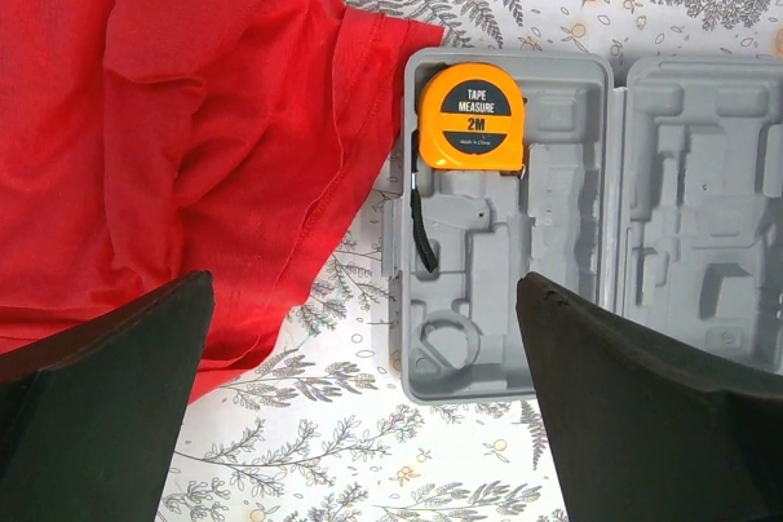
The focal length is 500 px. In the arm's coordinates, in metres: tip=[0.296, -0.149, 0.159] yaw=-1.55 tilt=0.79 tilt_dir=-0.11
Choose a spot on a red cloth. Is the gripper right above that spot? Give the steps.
Red cloth: pixel (178, 107)
Spot straight below the gripper: (338, 233)
Error right in the picture ≈ -0.080 m
Error up in the picture ≈ 0.065 m
Picture right, in the arm's axes = (cos(yaw), sin(yaw)) = (cos(-1.55), sin(-1.55)) = (0.021, -1.000)
Picture up, in the arm's axes = (-sin(yaw), cos(yaw)) = (1.000, 0.021)
Move = error right × picture right + error up × picture up = -0.080 × (0.021, -1.000) + 0.065 × (1.000, 0.021) = (0.063, 0.081) m
New position = tip + move = (0.296, -0.149) + (0.063, 0.081) = (0.359, -0.068) m
Length of the move = √(0.063² + 0.081²) = 0.103 m
Lined up (within 0.02 m)? 0.103 ≥ 0.02, so no
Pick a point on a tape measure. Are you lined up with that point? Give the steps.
Tape measure: pixel (470, 105)
Spot straight below the gripper: (338, 233)
Error right in the picture ≈ 0.071 m
Error up in the picture ≈ 0.069 m
Picture right, in the arm's axes = (cos(yaw), sin(yaw)) = (cos(-1.55), sin(-1.55)) = (0.021, -1.000)
Picture up, in the arm's axes = (-sin(yaw), cos(yaw)) = (1.000, 0.021)
Move = error right × picture right + error up × picture up = 0.071 × (0.021, -1.000) + 0.069 × (1.000, 0.021) = (0.070, -0.070) m
New position = tip + move = (0.296, -0.149) + (0.070, -0.070) = (0.366, -0.219) m
Length of the move = √(0.070² + (-0.070)²) = 0.099 m
Lined up (within 0.02 m)? 0.099 ≥ 0.02, so no
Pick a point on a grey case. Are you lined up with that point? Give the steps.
Grey case: pixel (646, 206)
Spot straight below the gripper: (338, 233)
Error right in the picture ≈ 0.186 m
Error up in the picture ≈ 0.012 m
Picture right, in the arm's axes = (cos(yaw), sin(yaw)) = (cos(-1.55), sin(-1.55)) = (0.021, -1.000)
Picture up, in the arm's axes = (-sin(yaw), cos(yaw)) = (1.000, 0.021)
Move = error right × picture right + error up × picture up = 0.186 × (0.021, -1.000) + 0.012 × (1.000, 0.021) = (0.016, -0.186) m
New position = tip + move = (0.296, -0.149) + (0.016, -0.186) = (0.312, -0.335) m
Length of the move = √(0.016² + (-0.186)²) = 0.187 m
Lined up (within 0.02 m)? 0.187 ≥ 0.02, so no
